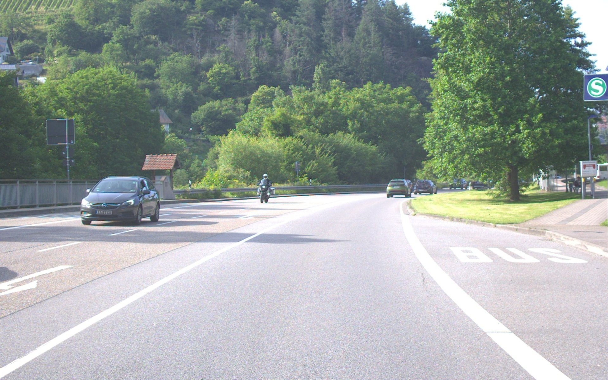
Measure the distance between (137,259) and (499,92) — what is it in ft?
147

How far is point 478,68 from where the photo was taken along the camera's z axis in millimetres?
64599

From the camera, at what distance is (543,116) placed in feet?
200

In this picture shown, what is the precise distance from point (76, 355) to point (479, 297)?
6.32 m

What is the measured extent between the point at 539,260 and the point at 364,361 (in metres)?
12.0

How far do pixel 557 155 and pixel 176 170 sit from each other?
24.1m

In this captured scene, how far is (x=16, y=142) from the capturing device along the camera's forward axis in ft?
181

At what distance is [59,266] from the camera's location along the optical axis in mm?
18223

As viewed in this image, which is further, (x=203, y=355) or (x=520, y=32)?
(x=520, y=32)

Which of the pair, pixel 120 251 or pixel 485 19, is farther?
pixel 485 19

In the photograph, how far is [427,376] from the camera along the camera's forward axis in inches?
333

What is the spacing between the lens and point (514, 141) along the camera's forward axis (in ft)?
201

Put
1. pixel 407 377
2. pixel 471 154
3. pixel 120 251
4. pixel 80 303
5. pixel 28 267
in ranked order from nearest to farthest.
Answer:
pixel 407 377 → pixel 80 303 → pixel 28 267 → pixel 120 251 → pixel 471 154

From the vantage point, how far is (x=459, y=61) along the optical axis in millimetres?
64396

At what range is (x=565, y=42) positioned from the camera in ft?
204

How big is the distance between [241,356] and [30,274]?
817cm

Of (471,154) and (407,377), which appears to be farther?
(471,154)

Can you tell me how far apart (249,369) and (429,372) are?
1.44m

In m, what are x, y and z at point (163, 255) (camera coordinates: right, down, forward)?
(-2.65, 1.32, 20.77)

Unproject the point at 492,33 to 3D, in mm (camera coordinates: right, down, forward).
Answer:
(10898, -8704, 62073)

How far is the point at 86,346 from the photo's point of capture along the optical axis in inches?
387

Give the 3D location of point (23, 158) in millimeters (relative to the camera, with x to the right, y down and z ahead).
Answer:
(-14276, -1423, 55590)

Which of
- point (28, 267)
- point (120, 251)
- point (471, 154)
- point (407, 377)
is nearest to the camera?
point (407, 377)
